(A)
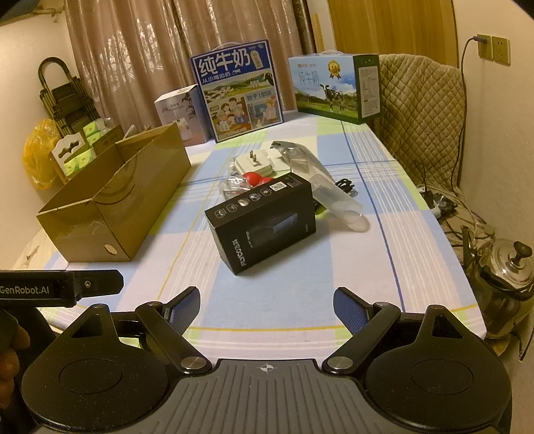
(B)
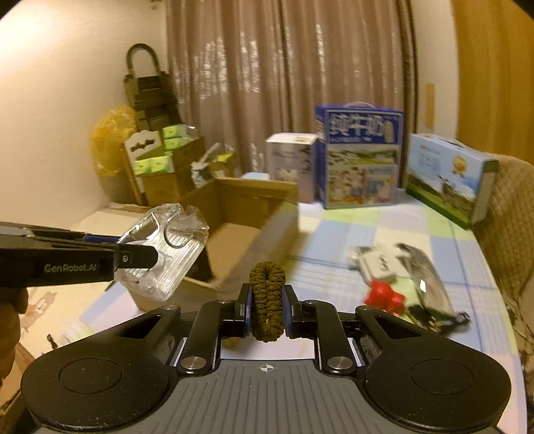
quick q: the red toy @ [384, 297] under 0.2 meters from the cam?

No

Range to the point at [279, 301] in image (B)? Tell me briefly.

I'd estimate 0.120 meters.

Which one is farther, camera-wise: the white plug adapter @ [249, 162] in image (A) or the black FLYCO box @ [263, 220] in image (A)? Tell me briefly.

I'd go with the white plug adapter.

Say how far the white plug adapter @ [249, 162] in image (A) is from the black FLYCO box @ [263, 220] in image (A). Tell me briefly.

Just about 0.231 meters.

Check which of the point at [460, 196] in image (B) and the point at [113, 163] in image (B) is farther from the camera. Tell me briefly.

My answer is the point at [113, 163] in image (B).

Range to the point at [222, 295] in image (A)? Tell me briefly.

Around 0.290 meters.

